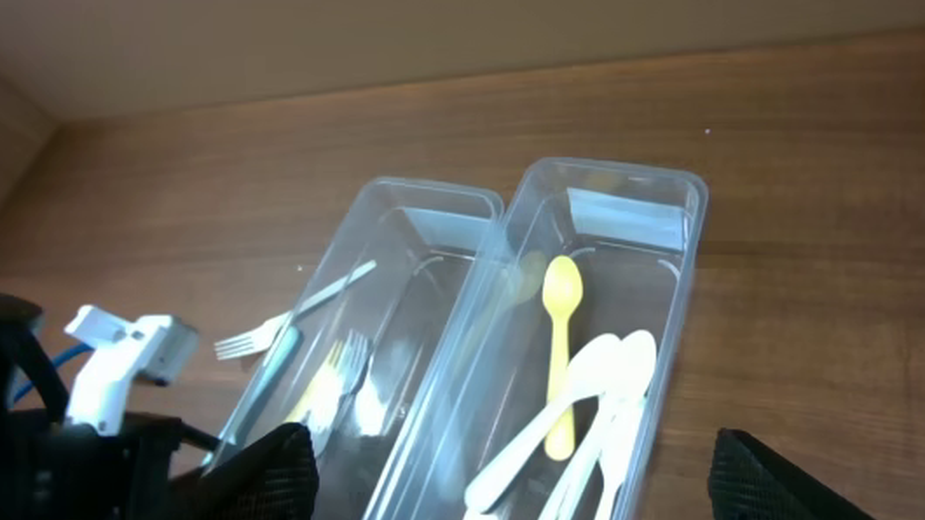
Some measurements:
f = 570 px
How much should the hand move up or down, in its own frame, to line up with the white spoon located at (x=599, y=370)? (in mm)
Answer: 181 mm down
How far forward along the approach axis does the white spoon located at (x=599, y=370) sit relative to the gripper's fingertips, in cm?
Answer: 26.5 cm
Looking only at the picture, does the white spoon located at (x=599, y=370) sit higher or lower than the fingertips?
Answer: higher
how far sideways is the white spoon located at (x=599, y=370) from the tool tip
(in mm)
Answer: 62 mm to the right
